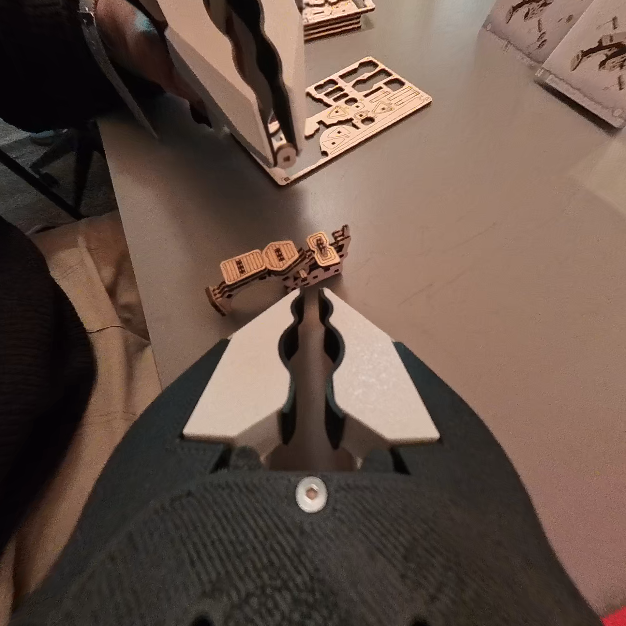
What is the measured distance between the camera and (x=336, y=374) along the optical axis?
0.266 ft

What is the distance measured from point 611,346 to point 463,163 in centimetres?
16.1

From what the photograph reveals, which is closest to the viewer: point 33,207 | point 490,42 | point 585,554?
point 585,554

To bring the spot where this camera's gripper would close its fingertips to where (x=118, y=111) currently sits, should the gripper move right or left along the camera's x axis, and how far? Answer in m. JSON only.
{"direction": "left", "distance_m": 0.194}

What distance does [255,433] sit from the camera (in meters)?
0.066

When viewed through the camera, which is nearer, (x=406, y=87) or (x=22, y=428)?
(x=22, y=428)

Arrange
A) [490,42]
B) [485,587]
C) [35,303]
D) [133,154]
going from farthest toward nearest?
[490,42] > [133,154] > [35,303] > [485,587]

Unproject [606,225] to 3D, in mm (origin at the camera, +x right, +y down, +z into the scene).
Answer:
(205, -61, 183)

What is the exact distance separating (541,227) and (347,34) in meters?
0.294

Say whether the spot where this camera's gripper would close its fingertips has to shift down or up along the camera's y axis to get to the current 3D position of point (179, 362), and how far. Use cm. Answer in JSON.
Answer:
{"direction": "down", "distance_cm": 4.5}

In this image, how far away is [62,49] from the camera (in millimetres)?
213

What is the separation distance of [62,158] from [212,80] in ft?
5.917

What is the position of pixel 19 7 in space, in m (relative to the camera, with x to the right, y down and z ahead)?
(-0.222, -0.231, 0.198)

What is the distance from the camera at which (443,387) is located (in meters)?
0.077

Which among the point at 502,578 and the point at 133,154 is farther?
the point at 133,154

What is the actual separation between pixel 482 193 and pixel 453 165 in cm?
3.4

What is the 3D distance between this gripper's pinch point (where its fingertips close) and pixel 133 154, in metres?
0.226

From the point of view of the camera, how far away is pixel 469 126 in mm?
227

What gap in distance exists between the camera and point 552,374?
0.150 m

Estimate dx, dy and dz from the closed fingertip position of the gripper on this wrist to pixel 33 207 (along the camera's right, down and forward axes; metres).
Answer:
(-1.311, -0.480, 1.079)

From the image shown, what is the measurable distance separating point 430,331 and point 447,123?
7.66 inches

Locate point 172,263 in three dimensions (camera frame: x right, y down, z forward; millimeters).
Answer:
(-104, -36, 194)

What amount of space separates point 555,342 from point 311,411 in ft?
0.493

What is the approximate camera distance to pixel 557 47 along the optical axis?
226 millimetres

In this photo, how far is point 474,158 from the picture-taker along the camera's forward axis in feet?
0.700

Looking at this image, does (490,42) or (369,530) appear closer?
(369,530)

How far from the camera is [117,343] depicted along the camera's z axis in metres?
0.268
